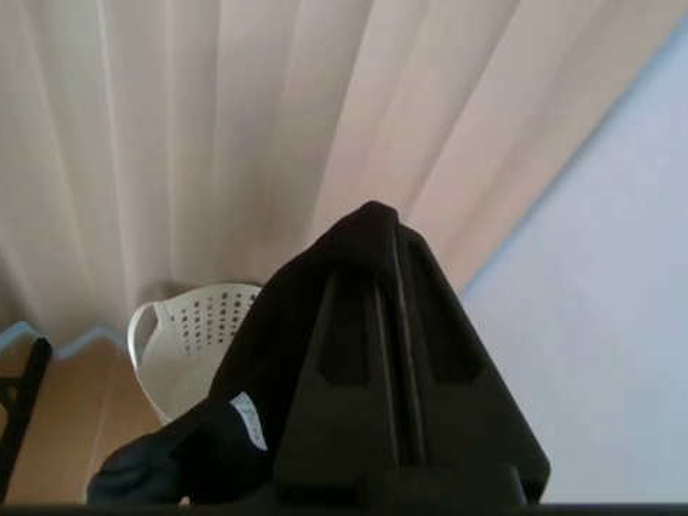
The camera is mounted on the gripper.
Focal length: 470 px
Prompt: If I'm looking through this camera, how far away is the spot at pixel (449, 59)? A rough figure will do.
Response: The camera is 66 cm from the spot at pixel (449, 59).

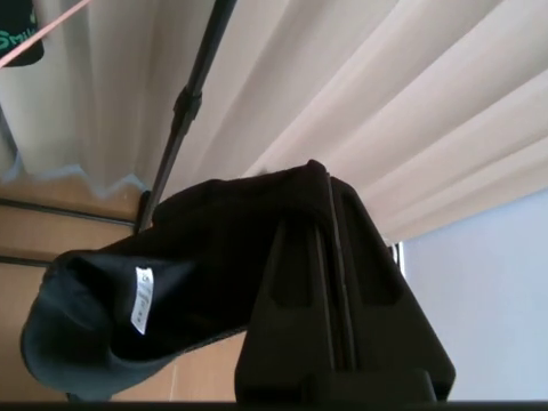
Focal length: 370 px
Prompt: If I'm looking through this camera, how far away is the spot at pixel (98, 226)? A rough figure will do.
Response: The camera is 119 cm from the spot at pixel (98, 226).

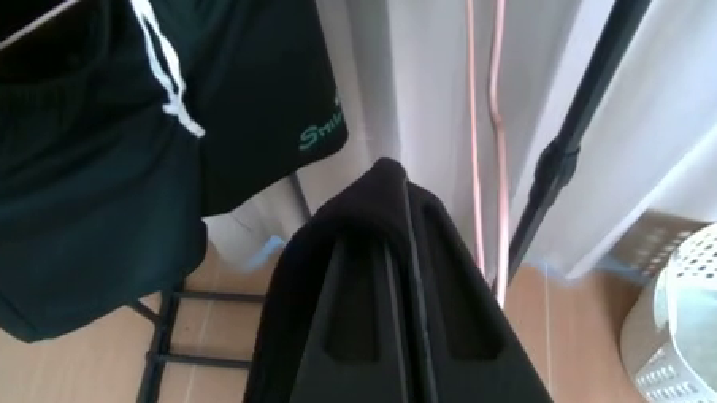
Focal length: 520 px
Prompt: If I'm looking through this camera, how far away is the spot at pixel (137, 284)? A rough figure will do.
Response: The camera is 62 cm from the spot at pixel (137, 284).

